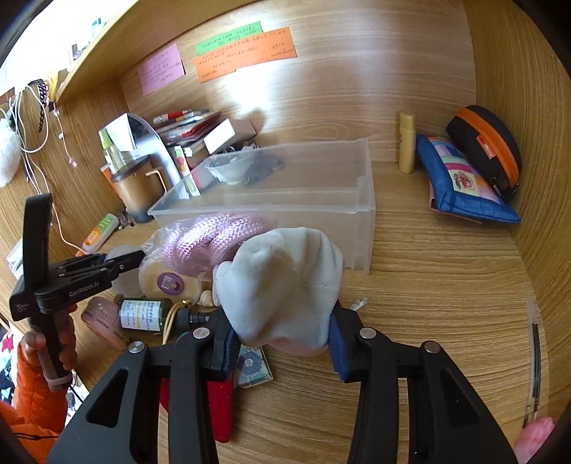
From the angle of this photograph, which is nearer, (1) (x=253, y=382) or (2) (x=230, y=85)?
(1) (x=253, y=382)

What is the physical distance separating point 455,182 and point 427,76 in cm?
21.2

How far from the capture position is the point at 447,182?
0.187 meters

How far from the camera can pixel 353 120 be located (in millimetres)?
333

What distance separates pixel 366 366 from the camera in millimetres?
63

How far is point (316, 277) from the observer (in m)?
0.101

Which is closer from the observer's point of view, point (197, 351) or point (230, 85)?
point (197, 351)

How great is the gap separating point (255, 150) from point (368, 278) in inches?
9.40

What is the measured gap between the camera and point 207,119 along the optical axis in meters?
0.358

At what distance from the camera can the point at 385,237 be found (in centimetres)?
22.9

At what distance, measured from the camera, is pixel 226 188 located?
0.386 metres

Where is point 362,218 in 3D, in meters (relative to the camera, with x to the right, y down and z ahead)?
(0.060, -0.014, 0.157)

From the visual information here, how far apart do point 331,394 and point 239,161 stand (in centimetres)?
33.2

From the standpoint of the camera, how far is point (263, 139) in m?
0.410

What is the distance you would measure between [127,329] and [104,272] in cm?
5.7

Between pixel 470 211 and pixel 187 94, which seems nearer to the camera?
pixel 470 211

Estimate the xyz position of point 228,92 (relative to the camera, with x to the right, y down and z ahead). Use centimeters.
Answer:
(-10.6, -28.5, 35.9)
